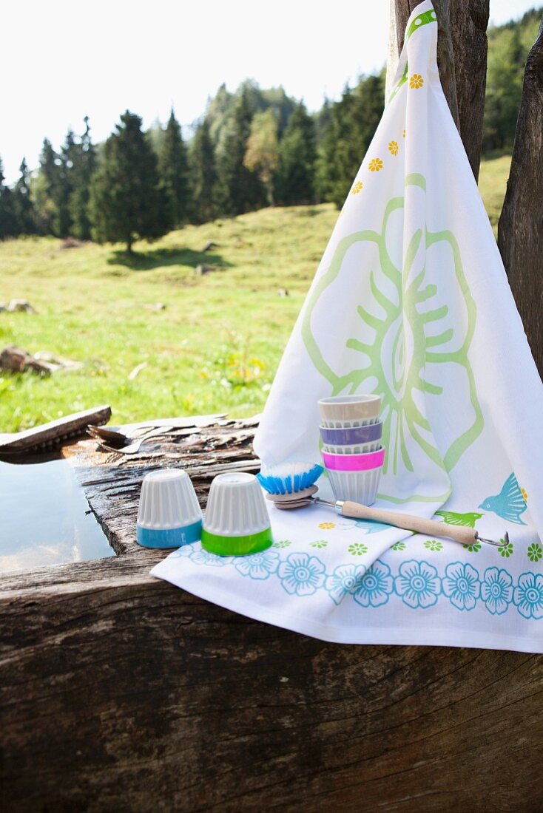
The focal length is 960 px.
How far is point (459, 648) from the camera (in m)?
0.964
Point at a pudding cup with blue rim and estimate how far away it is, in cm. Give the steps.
Pixel: (168, 511)
Opposite edges: (167, 547), (169, 468)
Size in the image = sqrt((169 - 167)**2 + (547 - 468)**2) = 79 px
Real size ~ 8.2 cm
Distance = focal length * real size / size in the image = 960 * 8.2 / 79 = 99.6 cm
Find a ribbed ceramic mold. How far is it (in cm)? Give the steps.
Pixel: (236, 516)
Opposite edges: (236, 471), (236, 555)
Size in the image = 555 - 471 = 84 px
Real size ~ 8.3 cm
Distance = focal length * real size / size in the image = 960 * 8.3 / 84 = 94.9 cm
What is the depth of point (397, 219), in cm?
118.2
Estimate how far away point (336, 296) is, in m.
1.178
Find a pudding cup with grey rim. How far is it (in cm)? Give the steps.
Pixel: (349, 411)
Opposite edges: (320, 412), (380, 407)
Size in the image = sqrt((380 - 320)**2 + (412 - 407)**2) = 60 px
Real size ~ 6.7 cm
Distance = focal length * real size / size in the image = 960 * 6.7 / 60 = 107.2 cm
